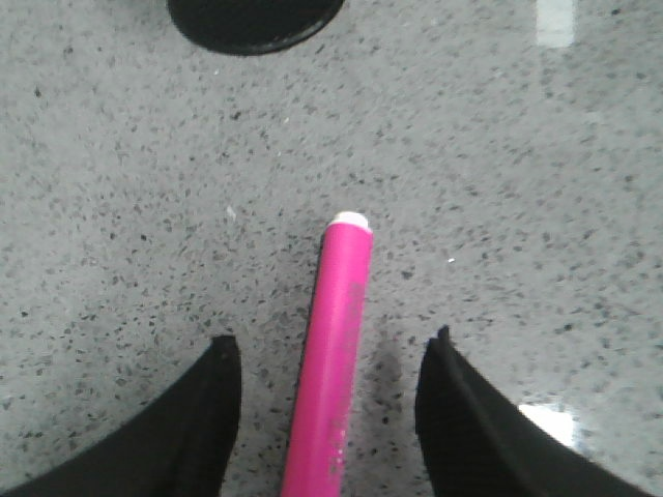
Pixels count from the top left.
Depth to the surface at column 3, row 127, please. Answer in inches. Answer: 8.0 in.
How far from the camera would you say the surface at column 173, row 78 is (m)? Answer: 0.207 m.
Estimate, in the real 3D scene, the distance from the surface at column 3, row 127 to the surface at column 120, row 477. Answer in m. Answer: 0.189 m.
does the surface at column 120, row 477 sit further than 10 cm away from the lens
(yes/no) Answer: No.
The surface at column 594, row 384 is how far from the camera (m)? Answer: 0.147 m.
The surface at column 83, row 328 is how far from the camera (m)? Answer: 0.167 m.
